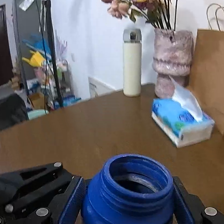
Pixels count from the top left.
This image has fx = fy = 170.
I'm curious how wide the white thermos at x=132, y=65 is. Answer in cm. Answer: 6.0
Along the viewing direction, how far away is the brown paper bag at x=222, y=77 (cm)? Answer: 37.1
Please report the distance between the lens and the tissue box at x=184, y=123. Answer in cm. Answer: 33.8
What distance is there between the brown paper bag at x=222, y=77 and the white thermos at x=132, y=65 (cm)? Answer: 28.4
